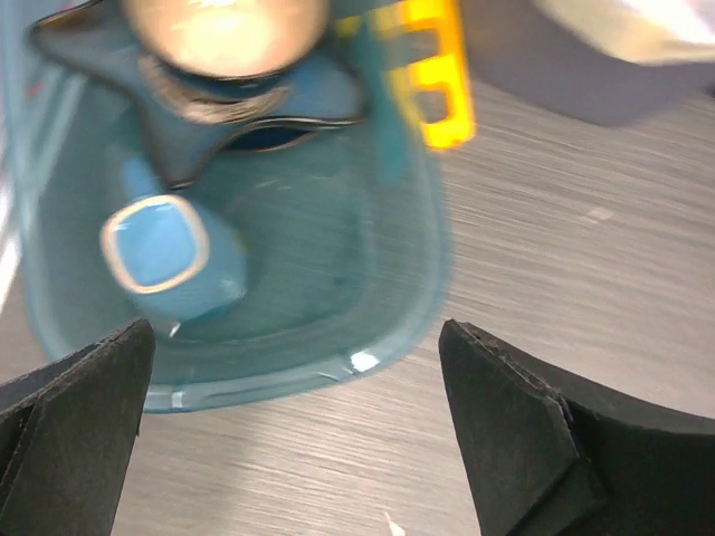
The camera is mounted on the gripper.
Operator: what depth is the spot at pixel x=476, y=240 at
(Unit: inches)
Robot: 15.5 inches
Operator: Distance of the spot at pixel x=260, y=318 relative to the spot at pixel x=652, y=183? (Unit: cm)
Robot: 34.7 centimetres
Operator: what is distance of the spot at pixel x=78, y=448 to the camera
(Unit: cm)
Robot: 9.1 centimetres
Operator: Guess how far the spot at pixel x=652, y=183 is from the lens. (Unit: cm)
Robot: 42.8 centimetres
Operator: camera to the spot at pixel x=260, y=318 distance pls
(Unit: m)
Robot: 0.357 metres
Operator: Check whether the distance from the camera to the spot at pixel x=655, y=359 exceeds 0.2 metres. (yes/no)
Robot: yes
